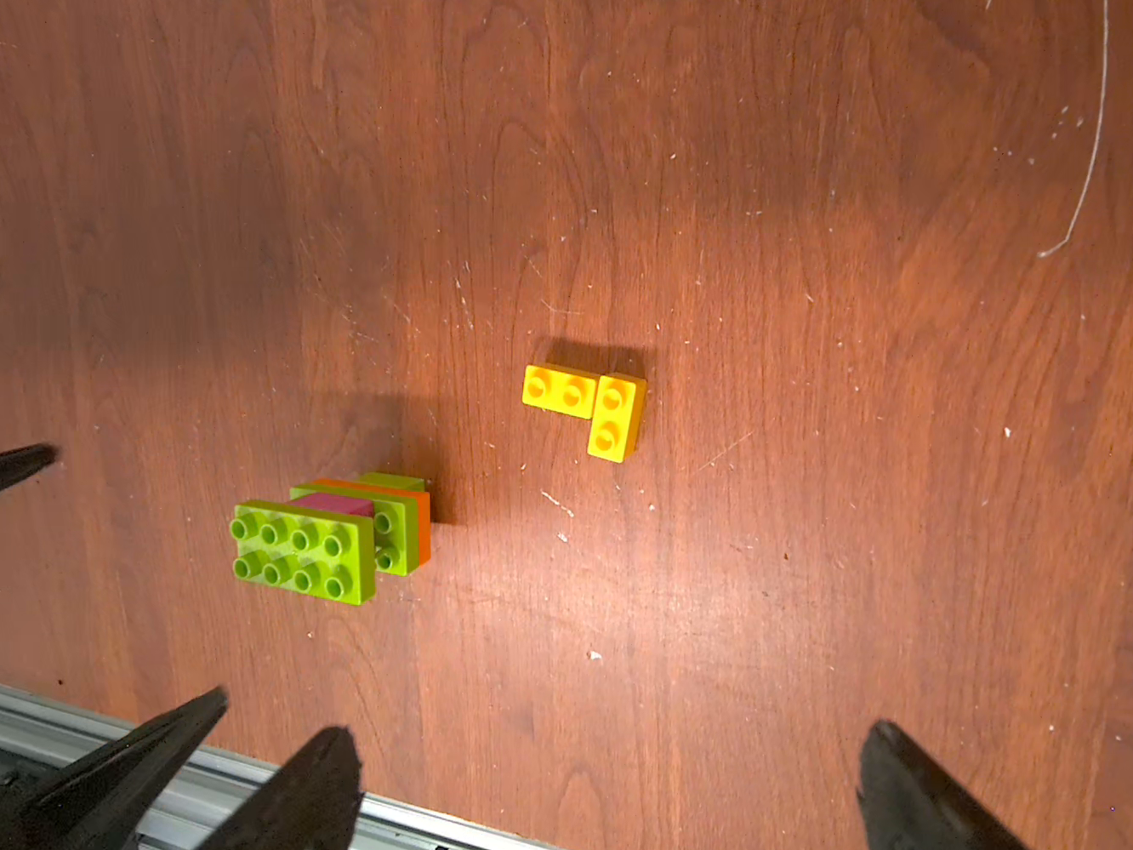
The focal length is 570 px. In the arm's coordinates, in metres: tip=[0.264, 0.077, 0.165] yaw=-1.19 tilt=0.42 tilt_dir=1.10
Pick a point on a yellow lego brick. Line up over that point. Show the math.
Yellow lego brick: at (618, 410)
Where the gripper would land: (719, 505)
Error right in the picture ≈ -0.038 m
Error up in the picture ≈ 0.039 m
Picture right, in the arm's axes = (cos(yaw), sin(yaw)) = (cos(-1.19), sin(-1.19)) = (0.372, -0.928)
Picture up, in the arm's axes = (-sin(yaw), cos(yaw)) = (0.928, 0.372)
Move = error right × picture right + error up × picture up = -0.038 × (0.372, -0.928) + 0.039 × (0.928, 0.372) = (0.022, 0.050) m
Goal = tip + move = (0.264, 0.077) + (0.022, 0.050) = (0.286, 0.127) m
Distance to move = √(0.022² + 0.050²) = 0.055 m
Already lined up (within 0.02 m)? 0.055 ≥ 0.02, so no
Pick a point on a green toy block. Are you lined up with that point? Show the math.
Green toy block: at (301, 548)
Where the gripper would land: (719, 505)
Error right in the picture ≈ -0.174 m
Error up in the picture ≈ -0.020 m
Picture right, in the arm's axes = (cos(yaw), sin(yaw)) = (cos(-1.19), sin(-1.19)) = (0.372, -0.928)
Picture up, in the arm's axes = (-sin(yaw), cos(yaw)) = (0.928, 0.372)
Move = error right × picture right + error up × picture up = -0.174 × (0.372, -0.928) + (-0.020) × (0.928, 0.372) = (-0.083, 0.154) m
Goal = tip + move = (0.264, 0.077) + (-0.083, 0.154) = (0.181, 0.231) m
Distance to move = √((-0.083)² + 0.154²) = 0.175 m
Lined up (within 0.02 m)? 0.175 ≥ 0.02, so no
